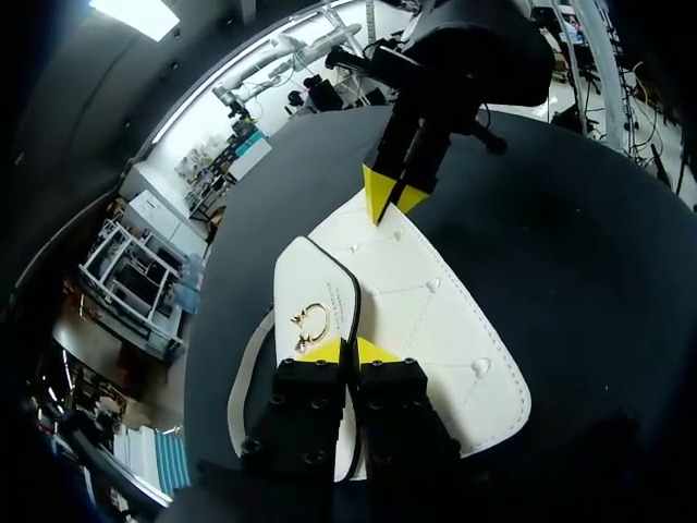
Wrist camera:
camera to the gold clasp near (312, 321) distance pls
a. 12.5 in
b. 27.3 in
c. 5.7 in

c.

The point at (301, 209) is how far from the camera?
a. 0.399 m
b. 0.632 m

a.

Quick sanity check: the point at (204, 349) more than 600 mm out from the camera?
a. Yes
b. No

b.

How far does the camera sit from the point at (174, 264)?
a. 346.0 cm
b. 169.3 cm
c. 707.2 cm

a.

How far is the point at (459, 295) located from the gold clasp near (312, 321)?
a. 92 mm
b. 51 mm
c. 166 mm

a.

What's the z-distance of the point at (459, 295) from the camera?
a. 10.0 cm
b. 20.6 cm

a.

